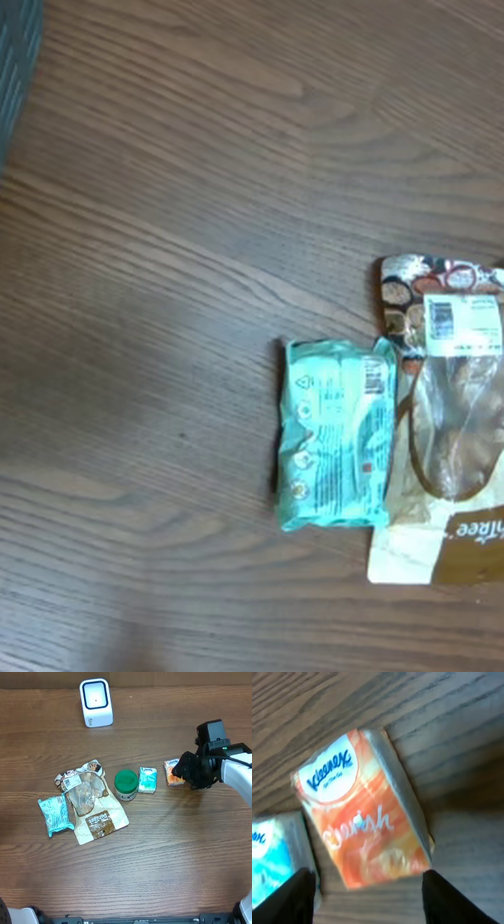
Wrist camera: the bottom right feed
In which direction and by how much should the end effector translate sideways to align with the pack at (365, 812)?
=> Left: 0.4 centimetres.
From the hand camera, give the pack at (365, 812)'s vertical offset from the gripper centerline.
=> Up: 2.0 centimetres.
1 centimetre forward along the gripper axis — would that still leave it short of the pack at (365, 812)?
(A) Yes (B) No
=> (A)
